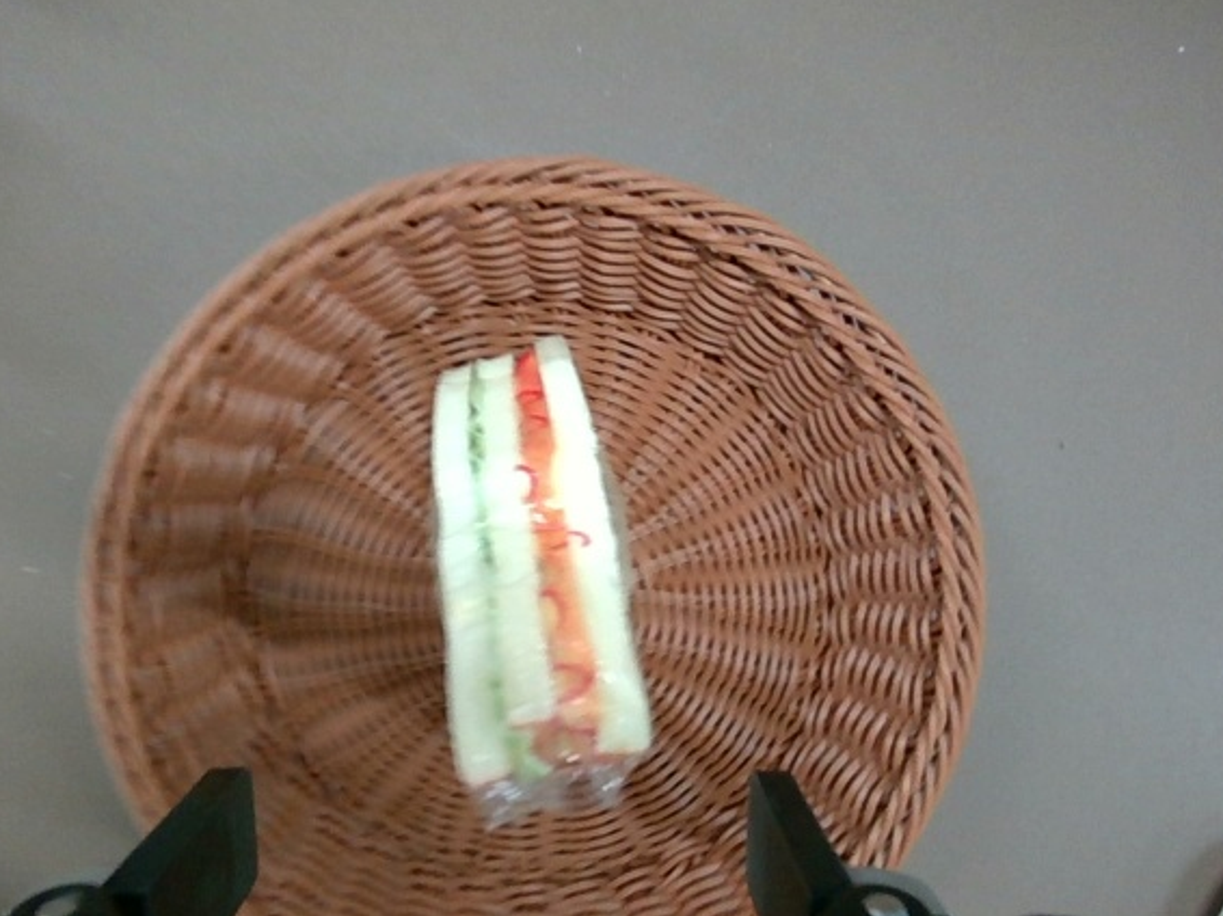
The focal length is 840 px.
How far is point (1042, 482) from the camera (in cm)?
33.1
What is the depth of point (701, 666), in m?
0.31
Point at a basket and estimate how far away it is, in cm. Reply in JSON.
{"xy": [845, 528], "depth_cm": 30.4}
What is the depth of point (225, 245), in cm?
30.9
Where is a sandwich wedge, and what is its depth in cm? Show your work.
Pixel: (532, 584)
Endpoints: (441, 593), (626, 565)
Span in the image = sqrt((626 - 441)**2 + (593 - 565)**2) = 187 px
Physical span ~ 5.0 cm
Depth = focal length * physical span / span in the image = 840 * 5.0 / 187 = 22.5 cm
